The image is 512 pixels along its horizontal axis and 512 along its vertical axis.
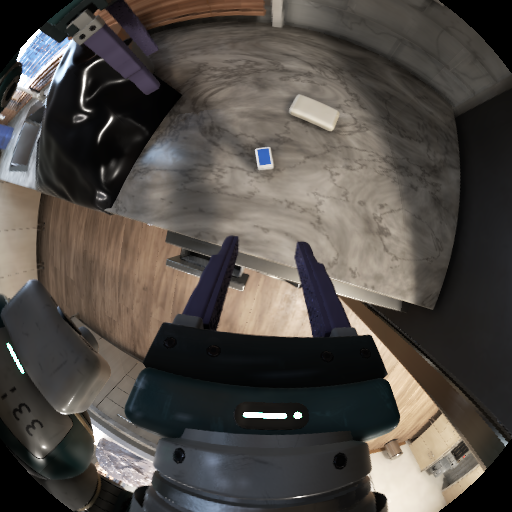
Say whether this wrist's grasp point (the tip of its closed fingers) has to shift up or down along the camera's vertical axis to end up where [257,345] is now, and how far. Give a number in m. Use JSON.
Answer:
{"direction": "down", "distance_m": 0.037}

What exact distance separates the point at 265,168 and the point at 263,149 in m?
0.032

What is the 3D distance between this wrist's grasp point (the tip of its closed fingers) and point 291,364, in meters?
0.124

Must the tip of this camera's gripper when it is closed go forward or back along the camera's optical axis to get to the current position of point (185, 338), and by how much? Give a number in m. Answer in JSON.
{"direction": "back", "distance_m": 0.111}

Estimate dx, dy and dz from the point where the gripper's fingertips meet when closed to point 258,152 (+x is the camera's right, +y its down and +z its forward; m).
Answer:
(-0.006, -0.155, 0.101)

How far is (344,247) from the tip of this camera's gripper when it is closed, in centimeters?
18.9

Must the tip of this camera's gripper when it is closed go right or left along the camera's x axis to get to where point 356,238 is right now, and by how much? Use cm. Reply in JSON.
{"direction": "right", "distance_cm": 16.2}

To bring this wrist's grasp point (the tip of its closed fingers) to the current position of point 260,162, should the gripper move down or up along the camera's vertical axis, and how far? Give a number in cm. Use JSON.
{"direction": "up", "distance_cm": 13.8}

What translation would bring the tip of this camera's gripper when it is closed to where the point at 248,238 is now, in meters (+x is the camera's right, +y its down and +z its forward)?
(-0.022, -0.020, 0.137)

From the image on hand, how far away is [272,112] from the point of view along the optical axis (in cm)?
27.1

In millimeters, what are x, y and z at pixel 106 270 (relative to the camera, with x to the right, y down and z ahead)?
(-1345, 130, 1331)

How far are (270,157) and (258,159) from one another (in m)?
0.019

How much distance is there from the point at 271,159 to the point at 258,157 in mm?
21

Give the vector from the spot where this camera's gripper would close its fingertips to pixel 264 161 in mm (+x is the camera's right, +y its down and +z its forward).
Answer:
(3, -139, 102)

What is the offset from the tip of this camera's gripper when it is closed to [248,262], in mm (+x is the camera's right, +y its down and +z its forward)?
(-24, 20, 194)

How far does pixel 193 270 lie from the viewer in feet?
1.281

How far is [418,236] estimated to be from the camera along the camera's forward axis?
28.0 centimetres

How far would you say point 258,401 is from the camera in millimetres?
39

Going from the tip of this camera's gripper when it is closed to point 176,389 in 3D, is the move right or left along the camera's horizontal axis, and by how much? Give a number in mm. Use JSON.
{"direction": "left", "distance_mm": 32}

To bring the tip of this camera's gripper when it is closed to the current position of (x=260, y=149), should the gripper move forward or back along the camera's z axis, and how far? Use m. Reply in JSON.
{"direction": "forward", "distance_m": 0.100}
